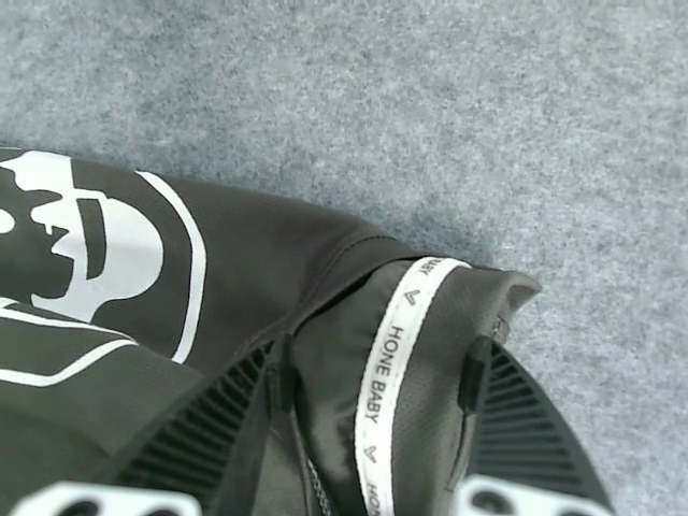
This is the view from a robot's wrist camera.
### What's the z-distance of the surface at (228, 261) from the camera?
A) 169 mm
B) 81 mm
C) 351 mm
A

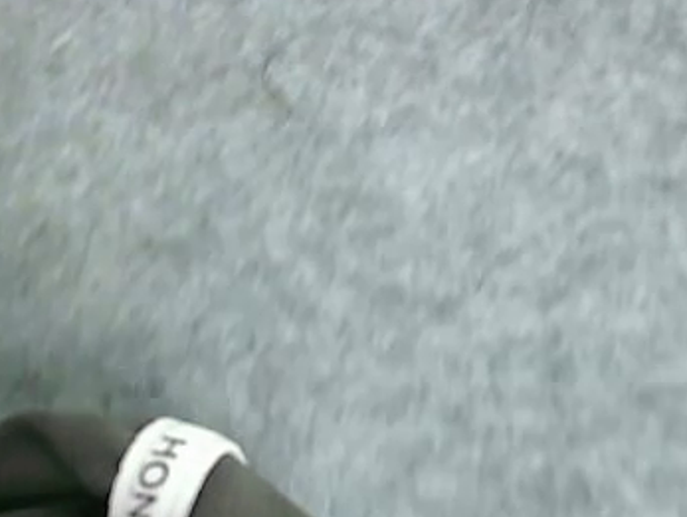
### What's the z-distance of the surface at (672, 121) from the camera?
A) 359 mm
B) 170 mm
B

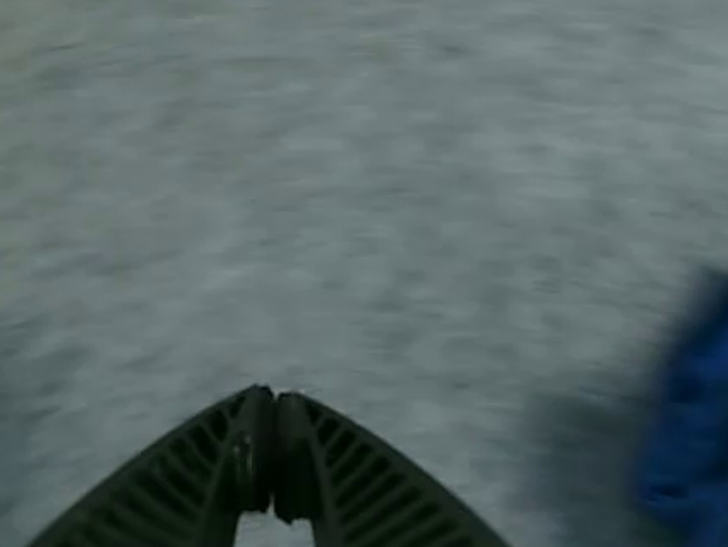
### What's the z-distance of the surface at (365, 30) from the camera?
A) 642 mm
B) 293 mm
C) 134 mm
B

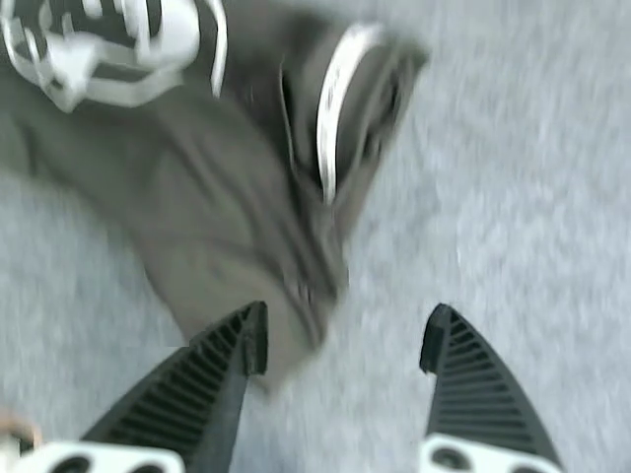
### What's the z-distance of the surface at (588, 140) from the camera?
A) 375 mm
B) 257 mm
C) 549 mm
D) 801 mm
B

